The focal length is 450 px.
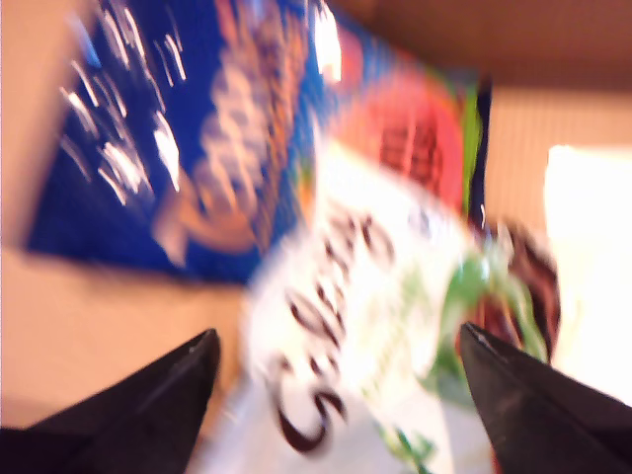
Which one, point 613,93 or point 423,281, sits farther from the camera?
point 613,93

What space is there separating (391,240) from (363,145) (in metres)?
0.035

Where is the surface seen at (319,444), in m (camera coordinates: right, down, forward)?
(-0.001, 0.060, 0.132)

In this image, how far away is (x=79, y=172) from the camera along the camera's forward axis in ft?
0.396

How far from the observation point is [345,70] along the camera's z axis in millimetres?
154

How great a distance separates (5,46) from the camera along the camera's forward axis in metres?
0.158

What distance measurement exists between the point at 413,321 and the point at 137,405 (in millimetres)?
85

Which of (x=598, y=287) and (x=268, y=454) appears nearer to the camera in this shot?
(x=268, y=454)

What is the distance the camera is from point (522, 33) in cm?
17.7

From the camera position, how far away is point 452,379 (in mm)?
145

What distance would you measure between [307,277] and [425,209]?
0.149 ft

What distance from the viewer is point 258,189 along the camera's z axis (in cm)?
13.8

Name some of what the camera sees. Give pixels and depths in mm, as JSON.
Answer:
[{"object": "Galaxy bag", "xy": [375, 296], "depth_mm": 140}]

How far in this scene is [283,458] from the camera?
5.05 inches

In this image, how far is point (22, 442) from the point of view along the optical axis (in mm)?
61

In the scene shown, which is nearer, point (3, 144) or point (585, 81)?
point (3, 144)

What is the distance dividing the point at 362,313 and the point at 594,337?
0.101 metres

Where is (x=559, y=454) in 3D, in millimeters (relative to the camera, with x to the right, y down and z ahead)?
(45, 40, 85)
